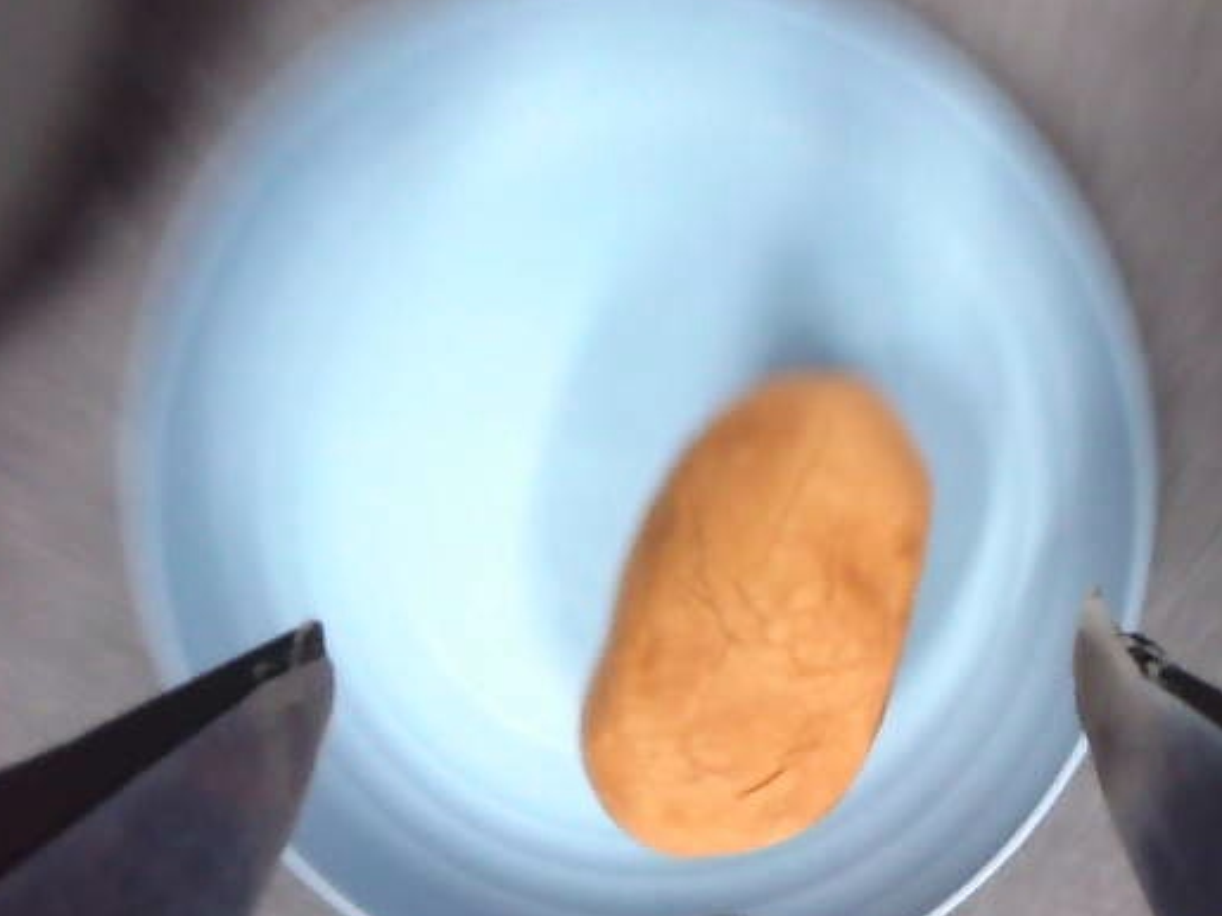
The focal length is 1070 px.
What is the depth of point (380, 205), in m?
0.225
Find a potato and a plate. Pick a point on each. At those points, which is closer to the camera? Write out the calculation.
Potato: at (743, 684), depth ≈ 17.6 cm
Plate: at (601, 181), depth ≈ 22.8 cm
Depths: 17.6 < 22.8
Closer: potato
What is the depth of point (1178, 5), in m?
0.229
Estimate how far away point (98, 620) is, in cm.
24.2
